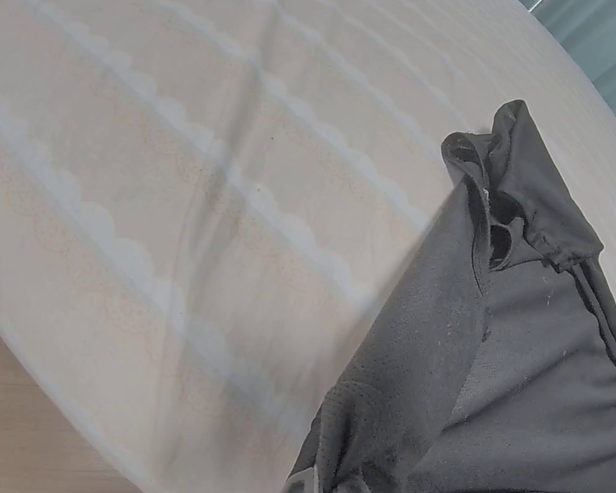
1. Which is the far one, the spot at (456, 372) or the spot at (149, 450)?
The spot at (456, 372)
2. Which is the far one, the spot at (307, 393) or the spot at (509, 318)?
The spot at (509, 318)
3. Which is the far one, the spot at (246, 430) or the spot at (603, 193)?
The spot at (603, 193)
